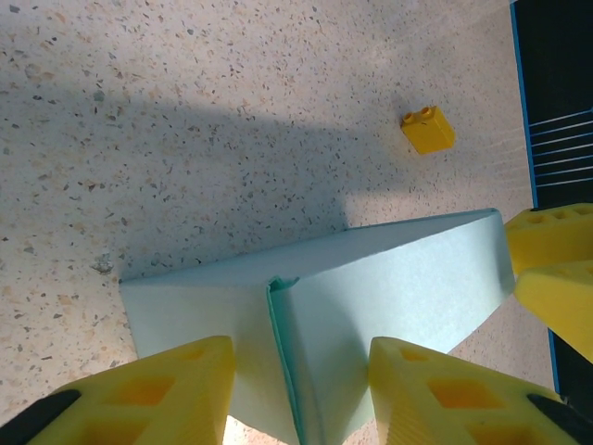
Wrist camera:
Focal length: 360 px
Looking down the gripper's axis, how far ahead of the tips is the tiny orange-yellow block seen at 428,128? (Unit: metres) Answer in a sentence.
Looking down the gripper's axis, the fingertips are behind the tiny orange-yellow block seen at 428,128 by 0.247 m.
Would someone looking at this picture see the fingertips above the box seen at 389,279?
No.
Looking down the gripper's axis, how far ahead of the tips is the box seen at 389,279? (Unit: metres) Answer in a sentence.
Looking down the gripper's axis, the fingertips are behind the box seen at 389,279 by 0.022 m.
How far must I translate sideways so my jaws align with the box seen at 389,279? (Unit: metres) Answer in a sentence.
To line the gripper up with the box seen at 389,279, it needs to move 0.026 m right.
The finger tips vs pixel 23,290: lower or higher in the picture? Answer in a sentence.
The finger tips are lower in the picture.
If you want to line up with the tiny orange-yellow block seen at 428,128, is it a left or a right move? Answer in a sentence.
To line up with the tiny orange-yellow block seen at 428,128, the gripper must shift right.
